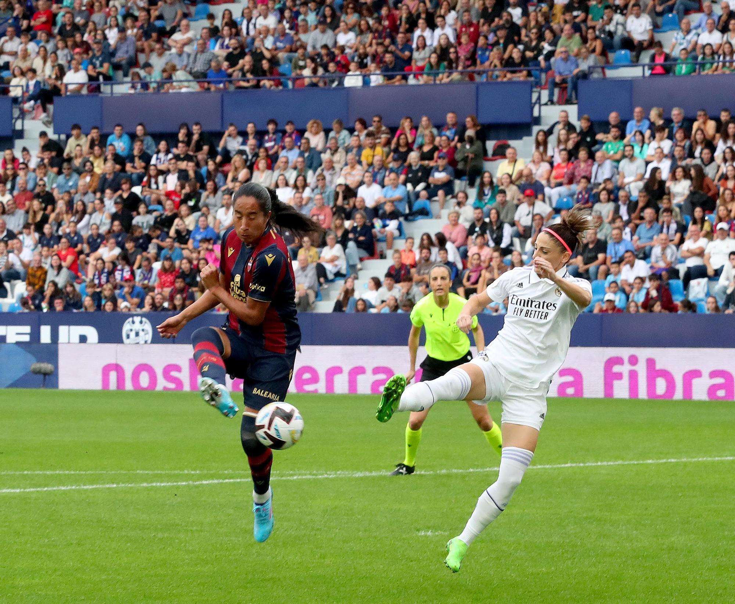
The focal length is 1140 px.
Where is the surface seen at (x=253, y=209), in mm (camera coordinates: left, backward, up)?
(706, -7059, 573)

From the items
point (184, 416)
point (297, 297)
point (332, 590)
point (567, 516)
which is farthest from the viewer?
point (297, 297)

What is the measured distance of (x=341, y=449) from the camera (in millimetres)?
13492

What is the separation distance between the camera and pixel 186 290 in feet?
76.2

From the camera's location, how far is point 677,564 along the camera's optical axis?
7320mm

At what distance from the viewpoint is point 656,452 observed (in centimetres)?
1295

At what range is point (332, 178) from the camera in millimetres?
25203

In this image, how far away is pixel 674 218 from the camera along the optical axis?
21.1m

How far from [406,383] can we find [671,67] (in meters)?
19.1

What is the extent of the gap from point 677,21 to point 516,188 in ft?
18.3

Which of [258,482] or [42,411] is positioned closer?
[258,482]

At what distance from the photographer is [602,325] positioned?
2028cm

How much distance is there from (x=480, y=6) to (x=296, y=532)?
1922 centimetres

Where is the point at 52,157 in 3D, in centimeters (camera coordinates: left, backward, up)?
(769, -2773, 352)

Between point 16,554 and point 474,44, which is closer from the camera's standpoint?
point 16,554

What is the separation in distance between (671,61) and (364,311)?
8.89 m

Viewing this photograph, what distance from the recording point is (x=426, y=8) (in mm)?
26094

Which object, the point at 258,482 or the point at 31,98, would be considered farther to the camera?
the point at 31,98

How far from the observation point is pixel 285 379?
294 inches

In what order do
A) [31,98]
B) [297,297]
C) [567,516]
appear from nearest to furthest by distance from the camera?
1. [567,516]
2. [297,297]
3. [31,98]

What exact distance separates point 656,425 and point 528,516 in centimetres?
701

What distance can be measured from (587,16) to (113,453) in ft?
52.4

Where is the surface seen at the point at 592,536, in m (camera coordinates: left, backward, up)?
(-1.63, -8.24, -1.70)
